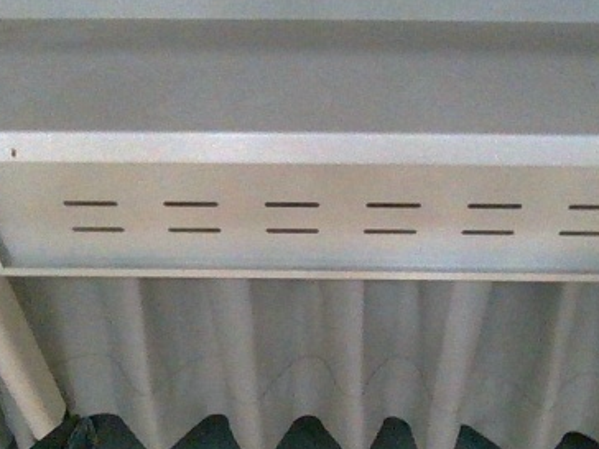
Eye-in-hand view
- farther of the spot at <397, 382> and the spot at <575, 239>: the spot at <397, 382>
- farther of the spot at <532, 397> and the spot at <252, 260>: the spot at <532, 397>
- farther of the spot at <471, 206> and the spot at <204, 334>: the spot at <204, 334>
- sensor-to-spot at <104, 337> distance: 73 centimetres
